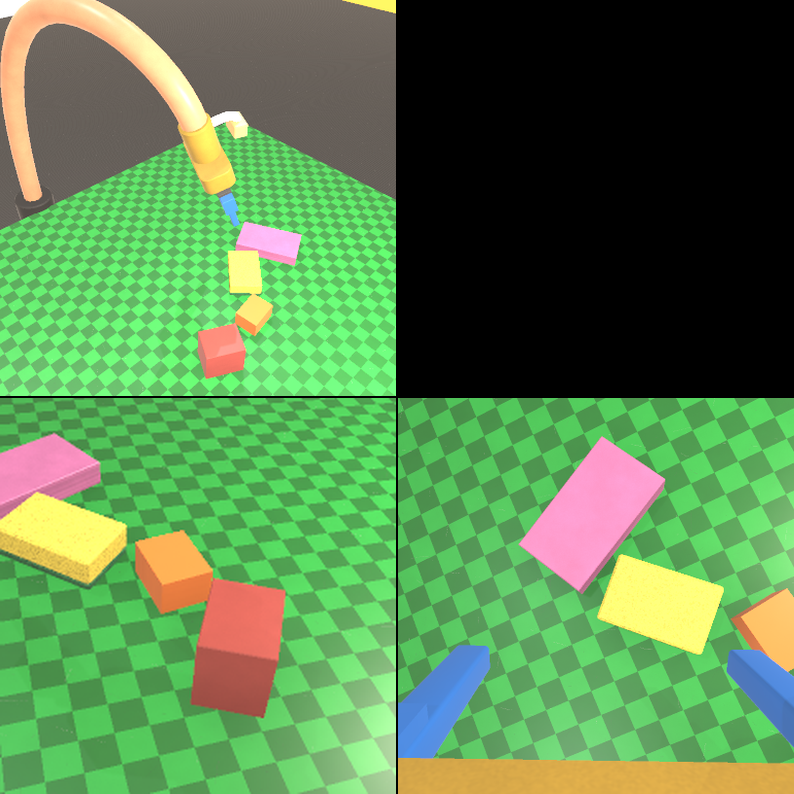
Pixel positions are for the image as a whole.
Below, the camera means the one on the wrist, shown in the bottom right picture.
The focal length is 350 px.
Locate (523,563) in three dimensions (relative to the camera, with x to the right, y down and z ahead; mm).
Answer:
(-75, -33, 357)

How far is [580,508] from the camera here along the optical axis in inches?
13.03

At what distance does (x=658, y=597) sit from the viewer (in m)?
0.307

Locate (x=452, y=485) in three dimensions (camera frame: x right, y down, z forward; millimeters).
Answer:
(-155, -119, 377)

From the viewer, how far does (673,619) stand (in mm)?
303

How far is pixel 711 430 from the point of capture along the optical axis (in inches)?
13.82

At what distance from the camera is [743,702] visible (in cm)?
31.7

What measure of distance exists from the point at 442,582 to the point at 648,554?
217mm

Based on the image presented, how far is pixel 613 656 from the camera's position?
33.5cm

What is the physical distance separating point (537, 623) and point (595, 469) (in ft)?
0.521

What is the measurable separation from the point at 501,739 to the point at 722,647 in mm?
231

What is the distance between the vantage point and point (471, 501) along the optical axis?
37.2cm

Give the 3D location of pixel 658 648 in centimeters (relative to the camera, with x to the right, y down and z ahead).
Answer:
(5.9, 5.1, 33.2)

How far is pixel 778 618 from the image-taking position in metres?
0.293

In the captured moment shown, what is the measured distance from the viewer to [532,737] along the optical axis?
33.5 cm
